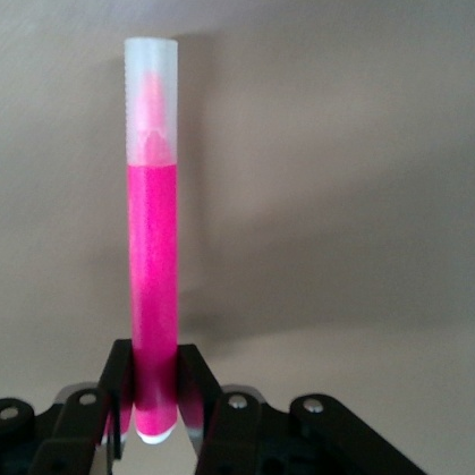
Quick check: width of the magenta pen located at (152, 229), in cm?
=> That'd be about 1.5 cm.
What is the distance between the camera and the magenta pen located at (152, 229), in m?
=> Depth: 0.130 m.
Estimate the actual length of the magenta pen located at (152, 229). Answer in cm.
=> Approximately 12.9 cm.
